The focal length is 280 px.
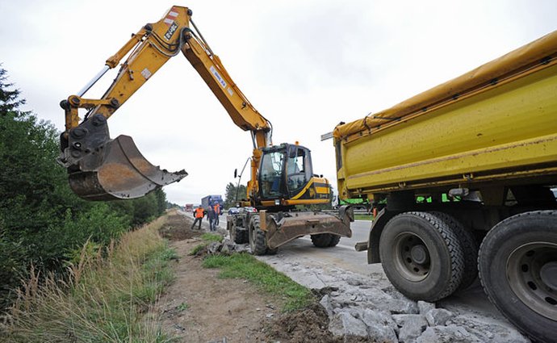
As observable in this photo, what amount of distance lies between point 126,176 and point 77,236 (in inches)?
200

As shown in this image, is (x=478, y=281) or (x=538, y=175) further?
(x=478, y=281)

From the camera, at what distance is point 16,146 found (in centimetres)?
799

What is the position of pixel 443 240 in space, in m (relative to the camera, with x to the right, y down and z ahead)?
(1.80, 0.76, 3.04)

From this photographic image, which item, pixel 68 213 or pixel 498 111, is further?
pixel 68 213

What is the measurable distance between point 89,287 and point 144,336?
2312 millimetres

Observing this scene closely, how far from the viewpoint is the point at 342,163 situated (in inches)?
177

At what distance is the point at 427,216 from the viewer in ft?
10.7

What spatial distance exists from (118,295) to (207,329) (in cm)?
178

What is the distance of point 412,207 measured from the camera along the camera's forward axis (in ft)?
12.7

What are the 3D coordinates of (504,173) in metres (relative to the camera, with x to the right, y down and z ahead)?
(2.07, 0.01, 2.54)

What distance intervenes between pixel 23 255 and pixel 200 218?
45.0 ft

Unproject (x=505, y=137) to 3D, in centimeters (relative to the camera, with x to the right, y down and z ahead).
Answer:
(206, -31, 252)

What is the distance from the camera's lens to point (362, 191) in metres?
4.22

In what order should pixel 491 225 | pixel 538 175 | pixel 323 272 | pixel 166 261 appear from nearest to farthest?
1. pixel 538 175
2. pixel 491 225
3. pixel 323 272
4. pixel 166 261

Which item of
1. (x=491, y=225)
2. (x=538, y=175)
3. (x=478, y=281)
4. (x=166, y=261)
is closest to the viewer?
(x=538, y=175)

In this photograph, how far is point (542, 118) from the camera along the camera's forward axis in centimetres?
229

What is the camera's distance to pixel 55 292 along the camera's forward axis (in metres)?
3.89

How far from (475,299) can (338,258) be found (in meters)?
3.17

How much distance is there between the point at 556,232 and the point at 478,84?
1.46m

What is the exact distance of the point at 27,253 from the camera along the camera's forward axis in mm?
5703

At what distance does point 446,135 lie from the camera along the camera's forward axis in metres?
3.00

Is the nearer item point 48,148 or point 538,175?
point 538,175
